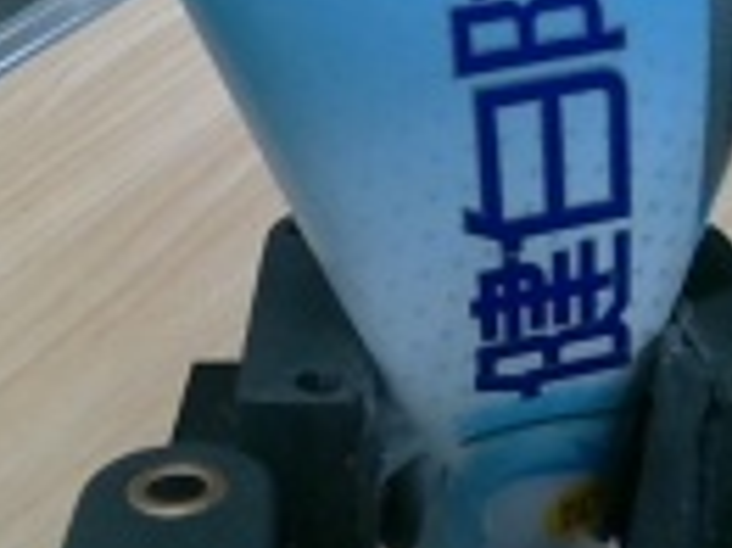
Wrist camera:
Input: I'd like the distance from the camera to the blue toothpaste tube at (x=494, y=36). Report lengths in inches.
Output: 2.8 in
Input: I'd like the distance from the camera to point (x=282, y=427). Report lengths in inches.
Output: 3.1 in
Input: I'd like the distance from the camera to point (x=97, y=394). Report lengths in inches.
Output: 15.6 in
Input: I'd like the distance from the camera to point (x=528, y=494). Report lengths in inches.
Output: 3.5 in
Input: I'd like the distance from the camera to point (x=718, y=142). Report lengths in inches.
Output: 3.1 in
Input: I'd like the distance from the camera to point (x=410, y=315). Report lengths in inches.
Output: 3.2 in
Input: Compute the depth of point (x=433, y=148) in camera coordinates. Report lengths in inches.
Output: 3.0 in
